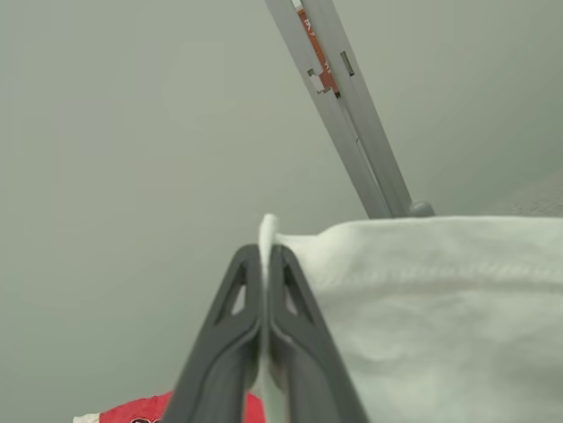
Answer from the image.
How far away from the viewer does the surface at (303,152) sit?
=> Looks like 64.8 centimetres.
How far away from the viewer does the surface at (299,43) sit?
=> Looks like 60.2 centimetres.
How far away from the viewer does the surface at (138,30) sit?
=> Looks like 55.8 centimetres.
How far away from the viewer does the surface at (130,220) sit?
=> Looks like 63.2 centimetres.
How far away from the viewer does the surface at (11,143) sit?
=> Looks like 56.9 centimetres.
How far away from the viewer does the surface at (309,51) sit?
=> Looks like 60.7 centimetres.
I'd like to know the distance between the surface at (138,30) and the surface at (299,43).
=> Around 21.2 centimetres.
